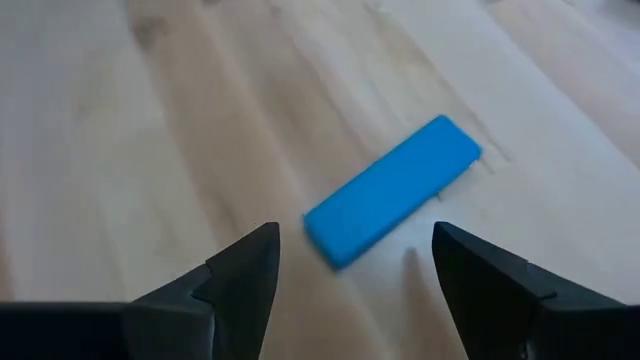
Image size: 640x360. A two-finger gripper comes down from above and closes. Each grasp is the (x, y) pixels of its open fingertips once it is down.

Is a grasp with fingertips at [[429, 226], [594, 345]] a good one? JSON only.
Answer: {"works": false, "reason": "misses"}

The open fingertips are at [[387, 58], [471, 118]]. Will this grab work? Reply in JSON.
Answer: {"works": false, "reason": "misses"}

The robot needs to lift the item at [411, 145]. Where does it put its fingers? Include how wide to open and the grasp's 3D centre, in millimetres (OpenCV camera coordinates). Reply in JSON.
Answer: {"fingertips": [[355, 153], [429, 238]], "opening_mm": 48, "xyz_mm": [28, 5, 139]}

